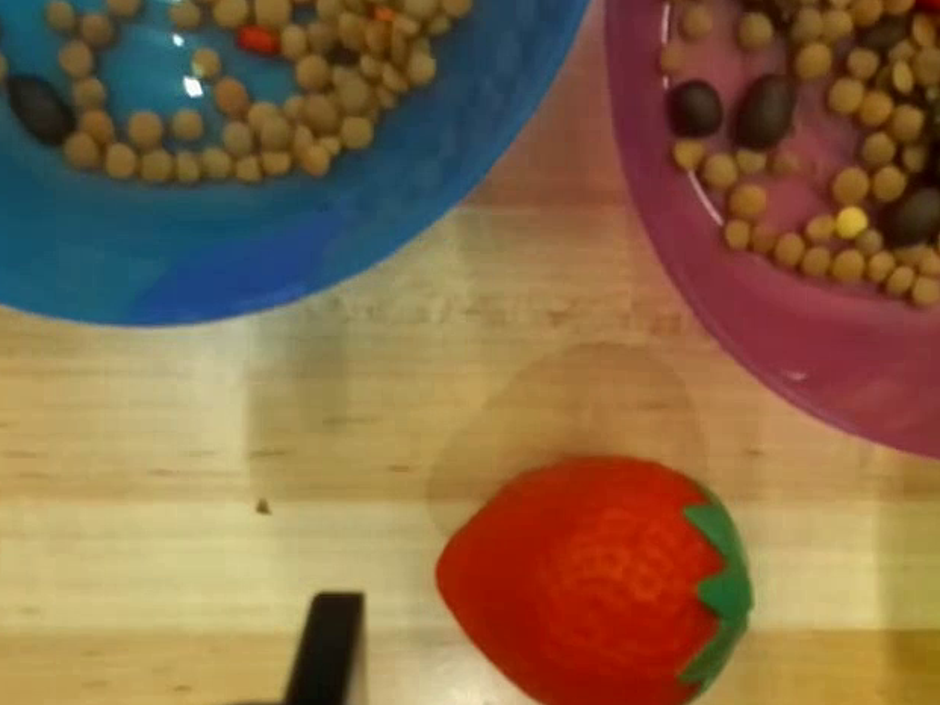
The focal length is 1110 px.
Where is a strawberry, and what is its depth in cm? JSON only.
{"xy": [592, 580], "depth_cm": 17.0}
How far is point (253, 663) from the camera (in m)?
0.21
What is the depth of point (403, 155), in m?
0.17
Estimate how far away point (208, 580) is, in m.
0.20
